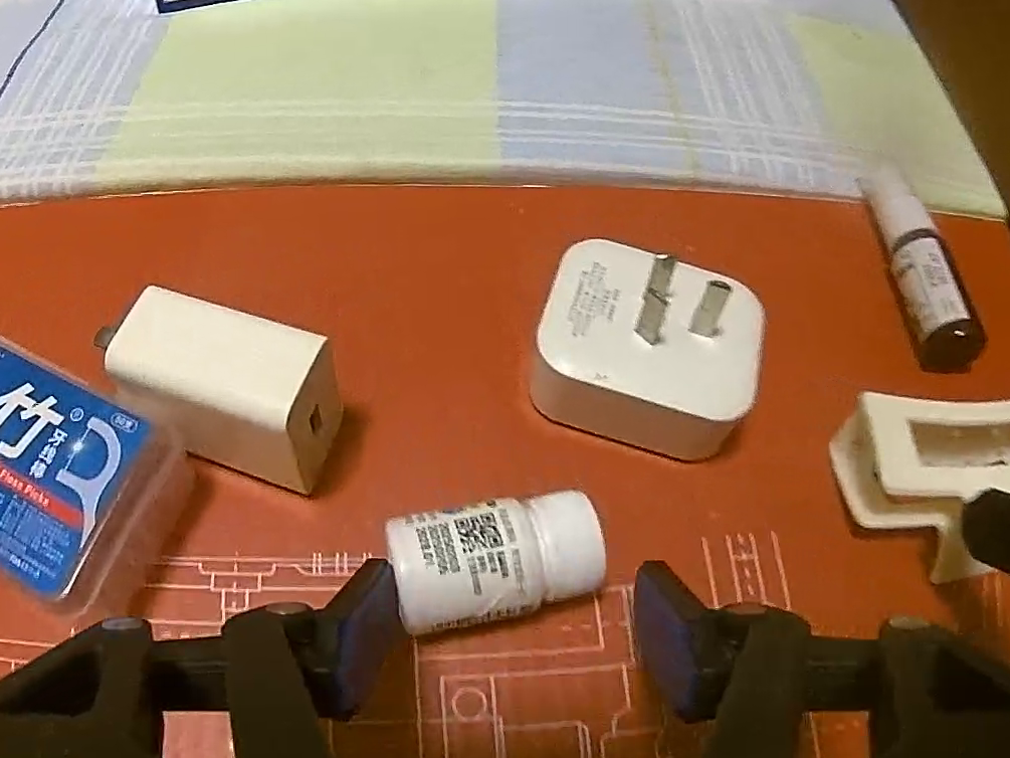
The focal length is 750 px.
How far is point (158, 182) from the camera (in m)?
0.235
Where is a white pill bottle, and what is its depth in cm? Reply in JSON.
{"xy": [490, 560], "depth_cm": 15.7}
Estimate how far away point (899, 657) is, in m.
0.081
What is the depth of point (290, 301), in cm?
21.7
